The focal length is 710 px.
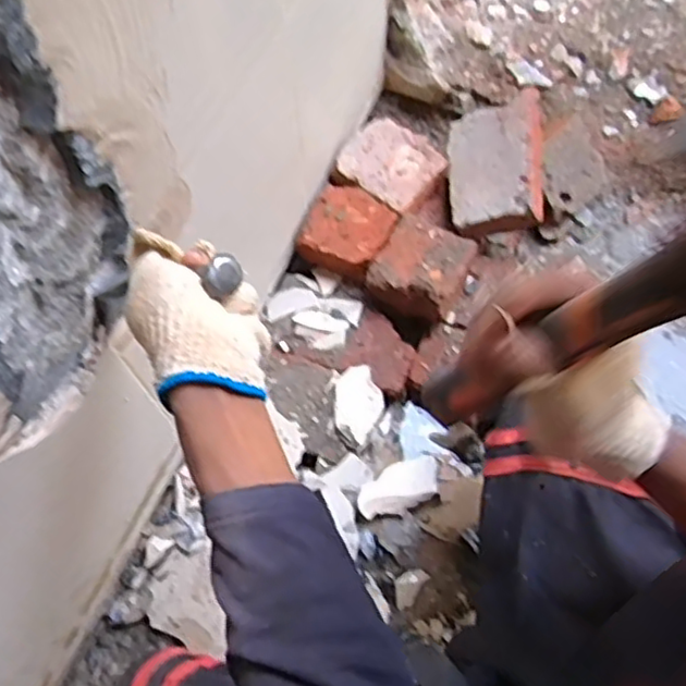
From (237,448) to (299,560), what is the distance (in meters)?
0.07

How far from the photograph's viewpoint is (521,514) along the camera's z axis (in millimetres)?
611

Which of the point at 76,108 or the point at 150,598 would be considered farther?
the point at 150,598

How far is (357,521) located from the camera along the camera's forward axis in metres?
0.80

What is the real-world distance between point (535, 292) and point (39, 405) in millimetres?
377

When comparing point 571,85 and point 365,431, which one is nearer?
point 365,431

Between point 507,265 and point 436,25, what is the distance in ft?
1.19

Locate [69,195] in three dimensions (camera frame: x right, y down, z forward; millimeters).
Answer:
(-184, -99, 475)

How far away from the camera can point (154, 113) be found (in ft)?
1.66

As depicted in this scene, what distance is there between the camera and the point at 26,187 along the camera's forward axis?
442 millimetres

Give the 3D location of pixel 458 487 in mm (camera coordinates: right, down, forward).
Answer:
(136, 169, 826)

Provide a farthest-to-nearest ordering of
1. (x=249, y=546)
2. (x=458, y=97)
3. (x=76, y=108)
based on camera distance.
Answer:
(x=458, y=97) > (x=76, y=108) > (x=249, y=546)

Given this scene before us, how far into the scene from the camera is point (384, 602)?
2.554ft

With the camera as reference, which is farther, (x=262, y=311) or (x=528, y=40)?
(x=528, y=40)

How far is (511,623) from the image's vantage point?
0.58 meters

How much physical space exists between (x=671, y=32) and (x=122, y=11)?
93.6 centimetres

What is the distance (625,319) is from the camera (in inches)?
11.39

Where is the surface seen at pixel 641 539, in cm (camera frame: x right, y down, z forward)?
(22.2, 14.6, 52.5)

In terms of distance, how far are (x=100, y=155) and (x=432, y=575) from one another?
1.881 ft

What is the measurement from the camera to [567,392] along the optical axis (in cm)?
32.9

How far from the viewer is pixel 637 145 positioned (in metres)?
1.00

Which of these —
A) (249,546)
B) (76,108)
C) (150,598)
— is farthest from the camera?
(150,598)

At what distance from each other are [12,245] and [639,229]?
2.735ft
